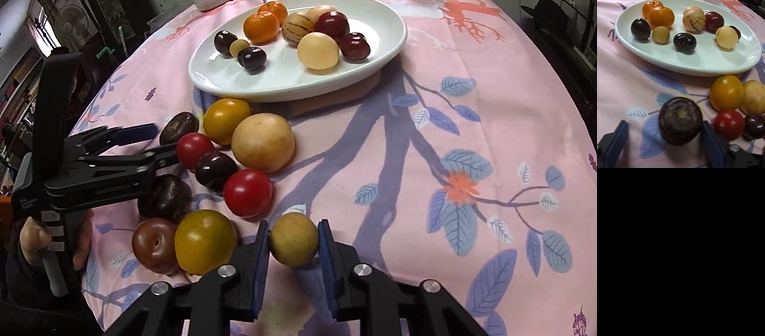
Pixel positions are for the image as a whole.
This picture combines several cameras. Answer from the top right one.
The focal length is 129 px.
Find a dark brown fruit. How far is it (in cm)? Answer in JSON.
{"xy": [681, 121], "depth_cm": 10.4}
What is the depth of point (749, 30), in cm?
19.9
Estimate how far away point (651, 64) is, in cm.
16.3
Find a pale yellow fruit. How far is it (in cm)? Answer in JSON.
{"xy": [756, 100], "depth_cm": 11.3}
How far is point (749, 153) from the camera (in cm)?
6.5
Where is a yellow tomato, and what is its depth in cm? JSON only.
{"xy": [726, 93], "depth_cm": 11.4}
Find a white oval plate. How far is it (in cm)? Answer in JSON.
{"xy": [705, 62], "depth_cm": 16.7}
